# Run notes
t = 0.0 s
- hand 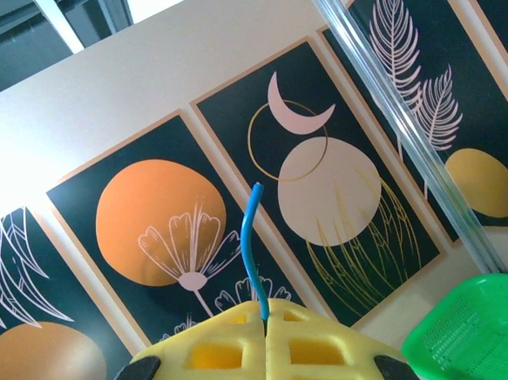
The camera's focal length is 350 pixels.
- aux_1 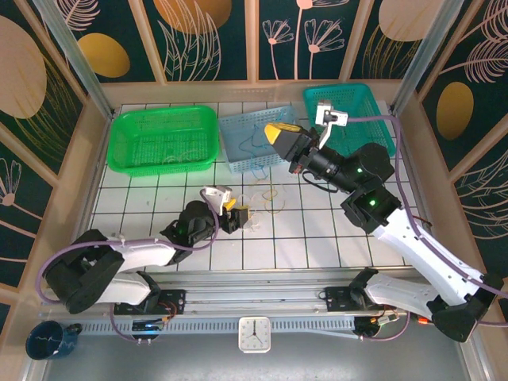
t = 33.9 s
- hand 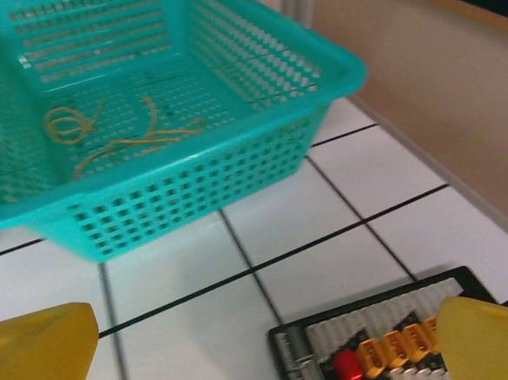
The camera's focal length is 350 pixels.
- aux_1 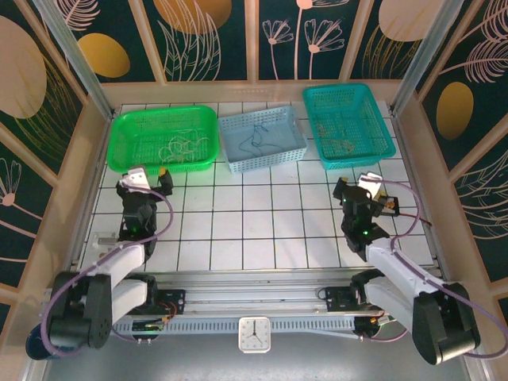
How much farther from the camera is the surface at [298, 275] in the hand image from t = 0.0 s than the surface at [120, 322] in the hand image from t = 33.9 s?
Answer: 54.1 centimetres
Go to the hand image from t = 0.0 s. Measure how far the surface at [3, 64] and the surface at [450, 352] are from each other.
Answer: 317.2 centimetres
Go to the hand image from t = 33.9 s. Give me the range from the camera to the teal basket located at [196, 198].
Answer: 24.8 centimetres
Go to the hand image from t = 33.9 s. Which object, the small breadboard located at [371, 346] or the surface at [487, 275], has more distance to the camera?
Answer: the surface at [487, 275]
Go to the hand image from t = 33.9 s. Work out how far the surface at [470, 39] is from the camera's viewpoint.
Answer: 31.4 centimetres
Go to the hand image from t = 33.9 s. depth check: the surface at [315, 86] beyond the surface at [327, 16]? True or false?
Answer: false
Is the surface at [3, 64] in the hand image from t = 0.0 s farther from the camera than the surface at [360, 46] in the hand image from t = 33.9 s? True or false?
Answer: true
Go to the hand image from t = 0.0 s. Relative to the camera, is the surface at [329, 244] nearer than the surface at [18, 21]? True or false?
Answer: true
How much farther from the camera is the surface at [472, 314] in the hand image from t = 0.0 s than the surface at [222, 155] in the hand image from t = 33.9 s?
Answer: 45.3 centimetres
